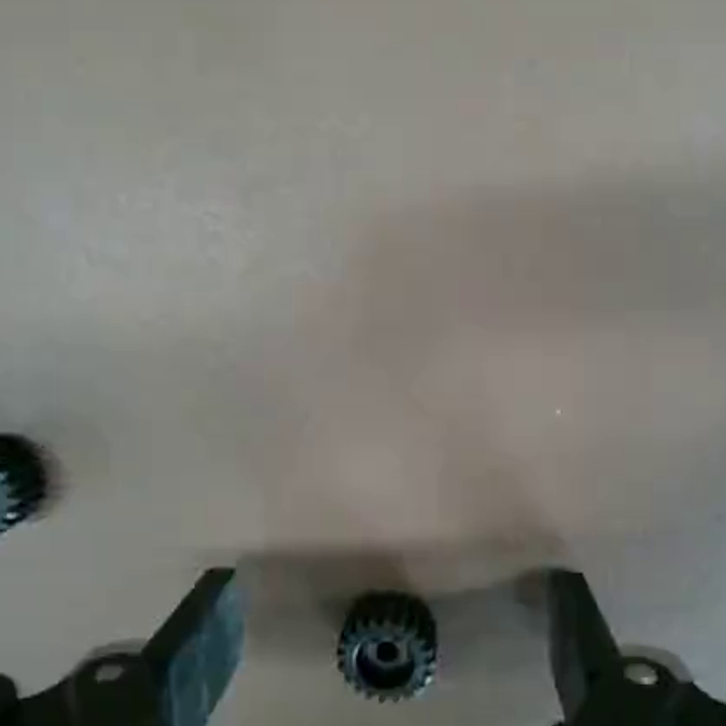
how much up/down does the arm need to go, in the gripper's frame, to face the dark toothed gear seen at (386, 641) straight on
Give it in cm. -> 0.7 cm down.
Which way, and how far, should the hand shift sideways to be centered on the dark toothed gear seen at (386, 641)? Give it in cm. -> 0.2 cm left.
